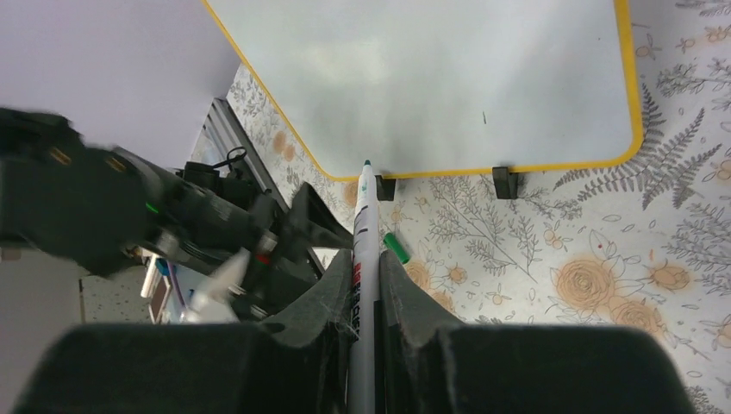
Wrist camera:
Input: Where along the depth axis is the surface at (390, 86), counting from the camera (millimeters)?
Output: That's 328 mm.
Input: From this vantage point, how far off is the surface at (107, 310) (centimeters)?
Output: It's 229.7 cm away.
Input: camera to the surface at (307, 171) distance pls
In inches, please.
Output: 22.8 in or so.
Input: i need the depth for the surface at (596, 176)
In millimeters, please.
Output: 304 mm, roughly.
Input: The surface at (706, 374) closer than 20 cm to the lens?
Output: no
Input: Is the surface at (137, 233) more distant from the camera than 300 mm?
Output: no
